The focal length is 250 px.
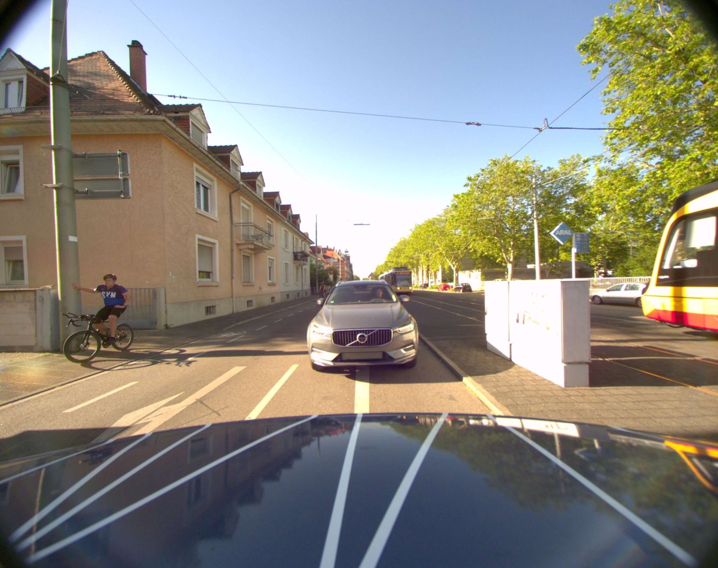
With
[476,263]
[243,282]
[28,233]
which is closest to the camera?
[28,233]

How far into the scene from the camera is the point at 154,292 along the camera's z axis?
8982mm

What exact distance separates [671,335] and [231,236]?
681 inches

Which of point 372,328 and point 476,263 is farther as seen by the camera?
point 476,263

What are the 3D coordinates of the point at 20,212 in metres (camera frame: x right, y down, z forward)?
(-12.39, -2.69, 9.19)

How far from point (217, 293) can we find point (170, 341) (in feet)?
16.3

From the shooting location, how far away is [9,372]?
198 inches

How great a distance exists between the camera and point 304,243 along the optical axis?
31.2 metres

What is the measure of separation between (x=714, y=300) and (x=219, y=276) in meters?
16.2

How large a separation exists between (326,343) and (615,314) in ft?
45.5

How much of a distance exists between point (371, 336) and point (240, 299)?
1318cm

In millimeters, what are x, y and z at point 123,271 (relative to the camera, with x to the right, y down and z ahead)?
(-8677, -560, 9224)

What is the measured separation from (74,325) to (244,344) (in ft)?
11.7

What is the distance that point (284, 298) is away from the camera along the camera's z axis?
23.2 m

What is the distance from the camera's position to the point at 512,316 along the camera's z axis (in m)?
4.25

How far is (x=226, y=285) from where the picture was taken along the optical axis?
13.5 meters

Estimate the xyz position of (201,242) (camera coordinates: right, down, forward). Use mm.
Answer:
(-7239, -2007, 11502)

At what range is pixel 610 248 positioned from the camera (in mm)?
43997

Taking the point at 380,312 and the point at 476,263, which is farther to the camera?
the point at 476,263

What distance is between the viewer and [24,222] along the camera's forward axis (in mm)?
9195

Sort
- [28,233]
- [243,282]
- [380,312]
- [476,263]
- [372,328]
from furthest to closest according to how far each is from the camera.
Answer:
[476,263]
[243,282]
[28,233]
[380,312]
[372,328]

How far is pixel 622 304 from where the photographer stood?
16.1 metres

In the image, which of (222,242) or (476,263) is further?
(476,263)
